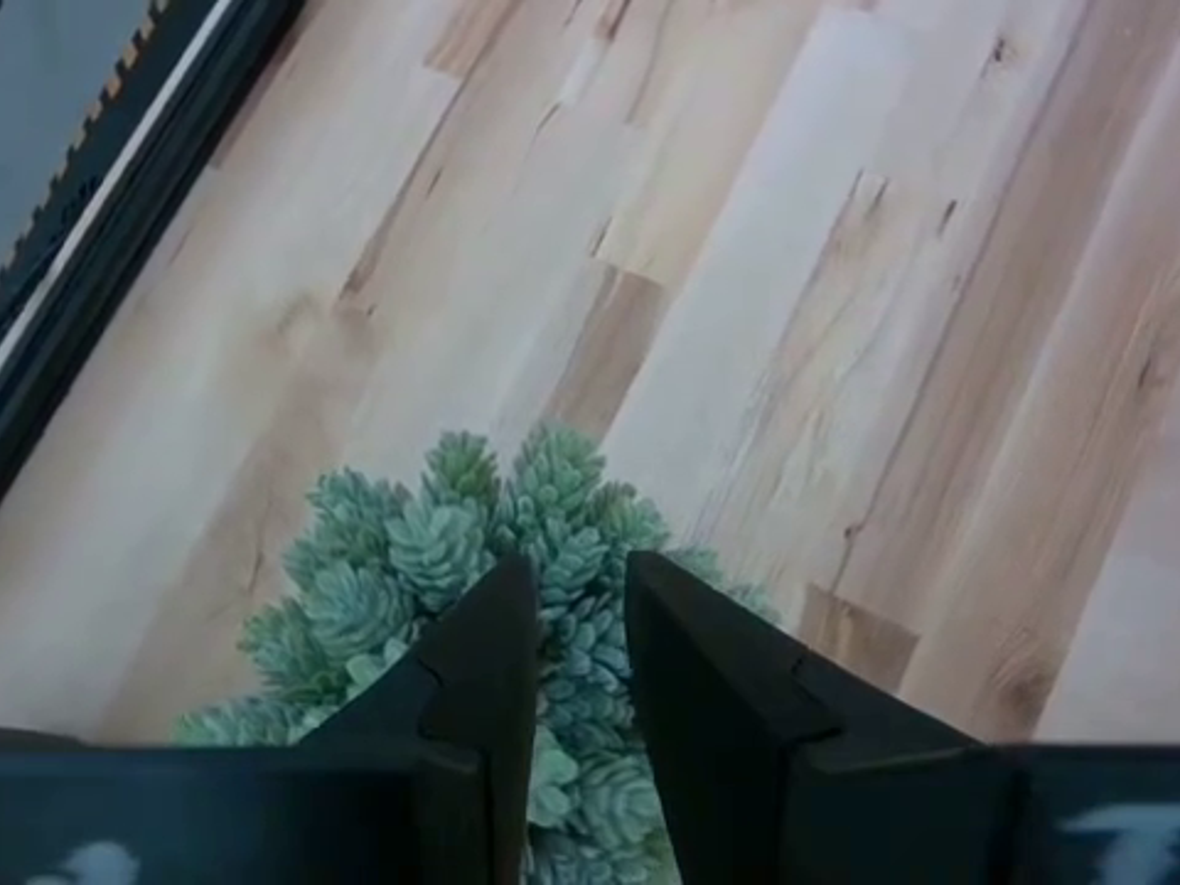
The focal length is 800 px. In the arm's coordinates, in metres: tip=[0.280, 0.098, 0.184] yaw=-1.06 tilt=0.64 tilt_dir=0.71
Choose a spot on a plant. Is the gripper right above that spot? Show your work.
Plant: pixel (394, 551)
Where the gripper would land: (598, 628)
Error right in the image: about -0.045 m
Error up in the image: about 0.016 m
Image right, in the arm's axes = (cos(yaw), sin(yaw)) = (cos(-1.06), sin(-1.06)) = (0.489, -0.872)
Image up, in the arm's axes = (-sin(yaw), cos(yaw)) = (0.872, 0.489)
Move = error right * image right + error up * image up = -0.045 * (0.489, -0.872) + 0.016 * (0.872, 0.489) = (-0.008, 0.047) m
New position = tip + move = (0.280, 0.098) + (-0.008, 0.047) = (0.272, 0.145) m
Length of the move = sqrt((-0.008)^2 + 0.047^2) = 0.048 m
Lined up (within 0.02 m)? 0.048 >= 0.02, so no
